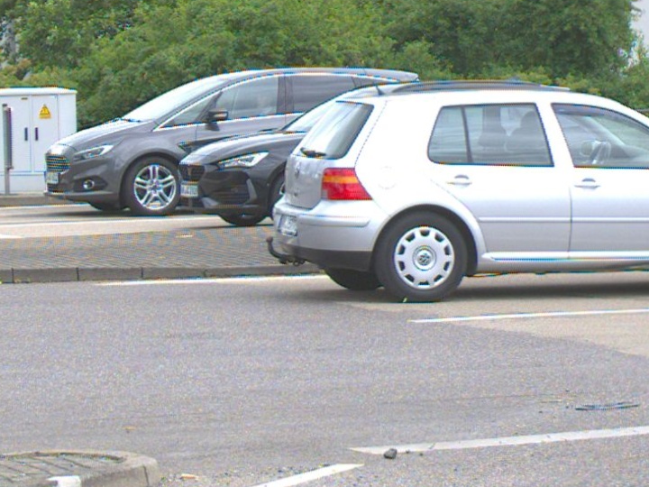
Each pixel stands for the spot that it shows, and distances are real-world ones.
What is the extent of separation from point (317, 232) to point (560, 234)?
167cm

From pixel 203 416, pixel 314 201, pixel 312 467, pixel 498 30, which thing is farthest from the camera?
pixel 498 30

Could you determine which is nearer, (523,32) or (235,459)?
(235,459)

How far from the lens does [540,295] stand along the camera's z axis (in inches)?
868

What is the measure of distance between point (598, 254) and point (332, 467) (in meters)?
8.75

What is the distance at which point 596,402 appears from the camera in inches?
588

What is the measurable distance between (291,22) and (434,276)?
101 feet

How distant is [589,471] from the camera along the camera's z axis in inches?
488

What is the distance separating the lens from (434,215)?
20.8 m

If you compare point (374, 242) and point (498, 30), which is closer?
point (374, 242)

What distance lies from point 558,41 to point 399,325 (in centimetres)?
3451

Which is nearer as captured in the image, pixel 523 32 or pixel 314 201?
pixel 314 201

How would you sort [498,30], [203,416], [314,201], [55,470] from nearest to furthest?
[55,470]
[203,416]
[314,201]
[498,30]

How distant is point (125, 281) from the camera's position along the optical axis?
23.6 metres

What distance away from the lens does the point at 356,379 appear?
1606 centimetres

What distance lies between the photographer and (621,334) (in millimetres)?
18694

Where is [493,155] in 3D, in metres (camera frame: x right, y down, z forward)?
(1.16, -0.60, 21.27)

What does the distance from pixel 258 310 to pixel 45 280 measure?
3.26 meters

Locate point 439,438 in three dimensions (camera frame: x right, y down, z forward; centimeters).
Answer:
(50, 85, 1362)

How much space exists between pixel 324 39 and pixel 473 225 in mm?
31052

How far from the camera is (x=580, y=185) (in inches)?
828

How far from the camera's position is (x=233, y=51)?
1992 inches

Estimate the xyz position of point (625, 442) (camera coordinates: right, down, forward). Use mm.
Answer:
(1285, 845, 13318)
